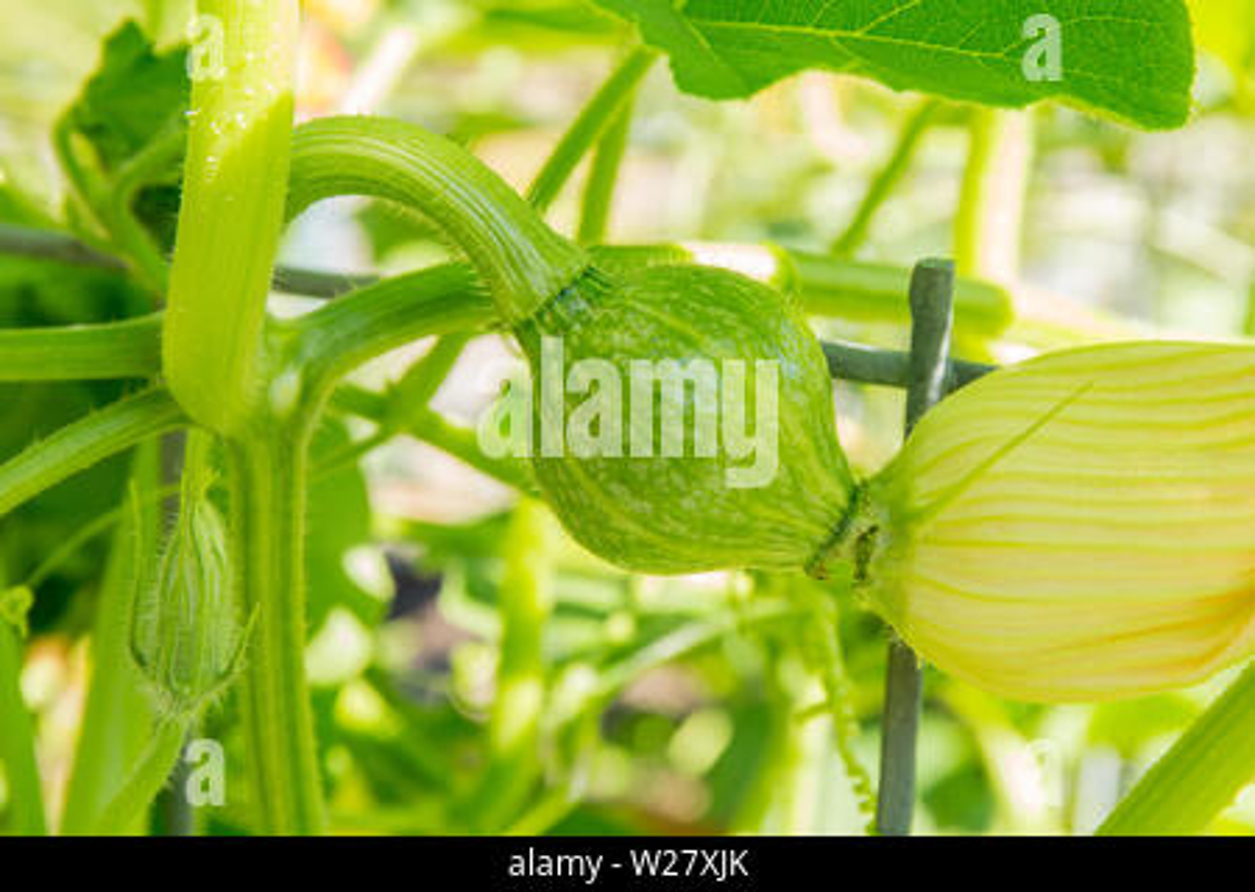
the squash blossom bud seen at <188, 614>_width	2 cm
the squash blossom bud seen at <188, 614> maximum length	4 cm
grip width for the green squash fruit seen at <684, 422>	5 cm
